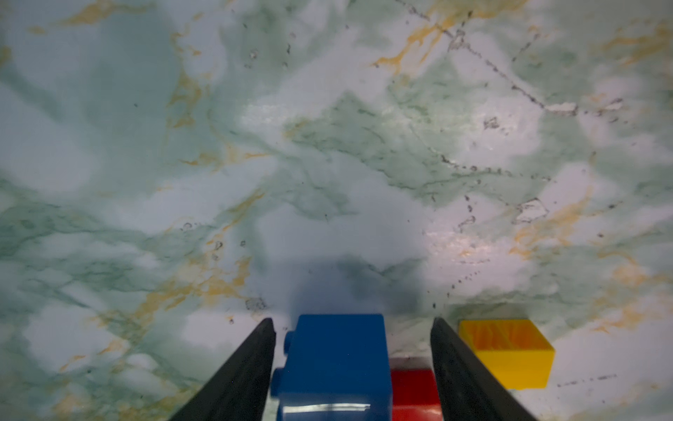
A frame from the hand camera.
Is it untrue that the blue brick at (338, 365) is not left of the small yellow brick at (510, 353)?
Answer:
yes
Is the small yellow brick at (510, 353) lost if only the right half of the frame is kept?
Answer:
no
